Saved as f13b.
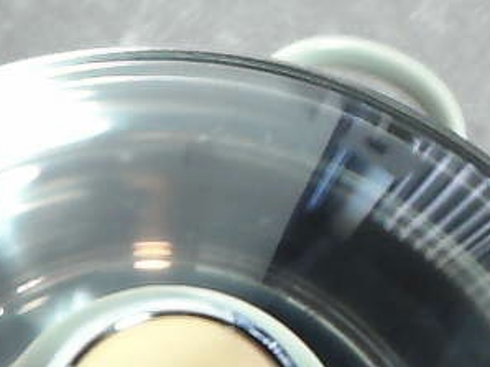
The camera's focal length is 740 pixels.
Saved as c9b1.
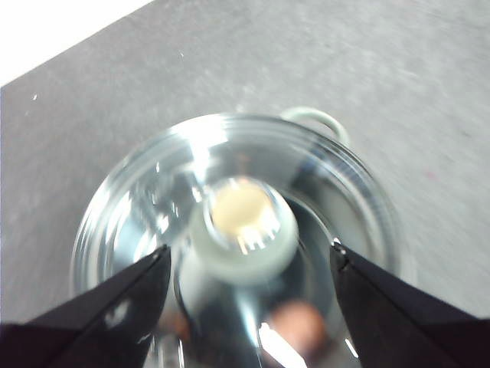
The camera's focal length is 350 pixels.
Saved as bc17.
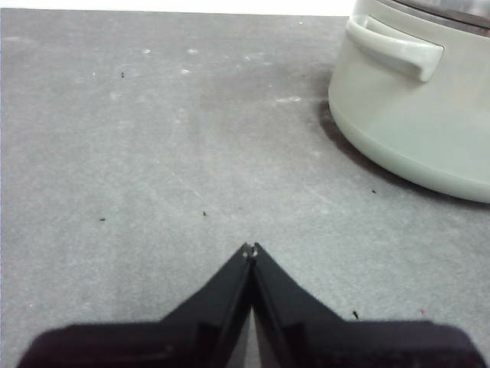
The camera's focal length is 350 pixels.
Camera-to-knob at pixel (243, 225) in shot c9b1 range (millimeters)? 206
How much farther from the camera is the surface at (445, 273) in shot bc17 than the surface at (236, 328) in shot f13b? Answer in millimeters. 127
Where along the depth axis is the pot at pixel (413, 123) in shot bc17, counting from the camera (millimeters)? 257
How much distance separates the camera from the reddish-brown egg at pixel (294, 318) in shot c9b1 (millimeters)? 303
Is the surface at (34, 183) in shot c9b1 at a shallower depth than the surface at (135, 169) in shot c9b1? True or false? False
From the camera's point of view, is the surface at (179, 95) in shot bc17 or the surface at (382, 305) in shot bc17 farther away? surface at (179, 95) in shot bc17
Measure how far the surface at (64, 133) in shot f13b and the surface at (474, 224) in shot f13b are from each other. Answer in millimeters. 116
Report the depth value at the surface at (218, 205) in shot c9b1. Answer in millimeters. 213
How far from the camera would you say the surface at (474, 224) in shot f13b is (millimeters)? 209
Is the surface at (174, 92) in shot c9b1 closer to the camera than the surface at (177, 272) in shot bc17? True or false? False
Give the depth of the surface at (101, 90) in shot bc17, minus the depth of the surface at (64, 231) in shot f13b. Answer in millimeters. 169
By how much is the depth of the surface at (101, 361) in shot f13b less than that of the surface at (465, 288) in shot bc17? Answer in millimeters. 124
